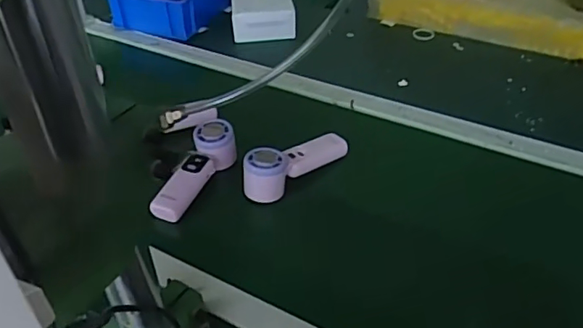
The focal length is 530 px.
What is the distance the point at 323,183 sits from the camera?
3.086 ft

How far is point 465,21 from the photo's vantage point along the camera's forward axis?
105.3 centimetres

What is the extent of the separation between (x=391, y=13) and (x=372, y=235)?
491 millimetres

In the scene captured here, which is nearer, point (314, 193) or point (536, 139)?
point (536, 139)

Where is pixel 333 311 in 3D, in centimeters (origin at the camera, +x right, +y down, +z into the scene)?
(7.3, 25.6, 92.3)

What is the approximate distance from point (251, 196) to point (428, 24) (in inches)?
24.06

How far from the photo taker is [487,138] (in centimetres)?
80.4

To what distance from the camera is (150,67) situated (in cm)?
108.9

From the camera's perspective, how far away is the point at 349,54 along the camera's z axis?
1020 mm

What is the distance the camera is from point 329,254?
935 millimetres

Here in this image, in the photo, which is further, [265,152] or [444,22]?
[444,22]

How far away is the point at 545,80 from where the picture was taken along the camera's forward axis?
93.4 centimetres

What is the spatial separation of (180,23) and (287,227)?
0.463 meters

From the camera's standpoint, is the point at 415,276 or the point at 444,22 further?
the point at 444,22

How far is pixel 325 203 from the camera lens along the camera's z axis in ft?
3.087

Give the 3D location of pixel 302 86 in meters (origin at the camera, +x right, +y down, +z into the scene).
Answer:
(0.020, -0.136, 0.939)

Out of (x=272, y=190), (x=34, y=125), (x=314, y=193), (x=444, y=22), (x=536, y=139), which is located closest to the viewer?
(x=34, y=125)

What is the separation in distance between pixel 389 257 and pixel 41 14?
2.249ft

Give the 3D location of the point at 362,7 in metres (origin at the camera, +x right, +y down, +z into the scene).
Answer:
(0.155, -0.343, 1.169)

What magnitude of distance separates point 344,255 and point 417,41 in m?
0.454

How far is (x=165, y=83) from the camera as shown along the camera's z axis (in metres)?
1.087

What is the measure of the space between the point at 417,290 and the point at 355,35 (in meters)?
0.531

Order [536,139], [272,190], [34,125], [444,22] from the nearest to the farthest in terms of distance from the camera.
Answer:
[34,125]
[272,190]
[536,139]
[444,22]
